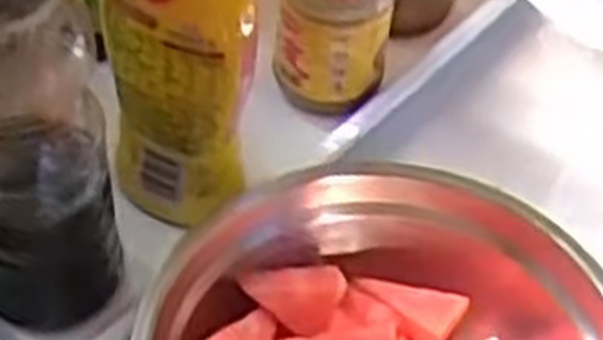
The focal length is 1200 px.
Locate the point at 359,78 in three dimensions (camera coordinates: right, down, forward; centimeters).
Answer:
(3.5, -5.5, 71.3)

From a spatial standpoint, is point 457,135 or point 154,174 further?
point 457,135

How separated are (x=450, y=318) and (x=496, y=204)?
2.49 inches

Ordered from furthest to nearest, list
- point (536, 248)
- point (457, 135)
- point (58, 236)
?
point (457, 135) → point (536, 248) → point (58, 236)

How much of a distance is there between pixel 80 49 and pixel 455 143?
267 millimetres

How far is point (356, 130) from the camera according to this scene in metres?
0.687

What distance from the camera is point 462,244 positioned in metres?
0.628

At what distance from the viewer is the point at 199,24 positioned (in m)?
0.558

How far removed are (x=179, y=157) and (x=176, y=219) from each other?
0.049 metres

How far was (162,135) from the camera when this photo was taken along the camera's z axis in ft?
2.044

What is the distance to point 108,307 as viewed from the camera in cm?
64.0

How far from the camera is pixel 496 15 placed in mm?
762

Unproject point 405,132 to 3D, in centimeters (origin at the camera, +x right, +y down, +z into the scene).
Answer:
(6.1, -2.2, 70.0)

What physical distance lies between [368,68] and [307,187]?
127mm

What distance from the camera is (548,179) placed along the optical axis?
722 mm

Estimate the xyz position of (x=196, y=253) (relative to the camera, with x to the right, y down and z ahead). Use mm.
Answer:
(-52, 41, 593)

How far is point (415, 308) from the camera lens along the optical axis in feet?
1.998

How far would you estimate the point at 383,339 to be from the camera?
569 millimetres

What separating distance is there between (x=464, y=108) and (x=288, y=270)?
0.580ft

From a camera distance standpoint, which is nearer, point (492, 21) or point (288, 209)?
point (288, 209)

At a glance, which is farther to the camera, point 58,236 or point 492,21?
point 492,21

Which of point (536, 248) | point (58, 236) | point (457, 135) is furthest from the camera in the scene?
point (457, 135)

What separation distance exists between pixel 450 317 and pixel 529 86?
0.197 meters
